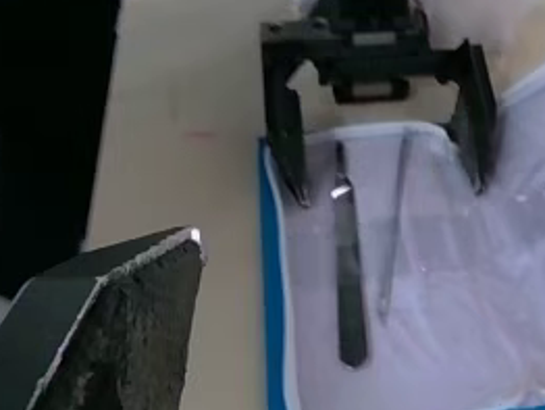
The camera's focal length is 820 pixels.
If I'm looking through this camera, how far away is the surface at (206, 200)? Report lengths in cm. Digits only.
34.9

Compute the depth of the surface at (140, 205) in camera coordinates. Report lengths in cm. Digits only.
35.1

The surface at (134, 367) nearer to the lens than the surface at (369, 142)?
yes

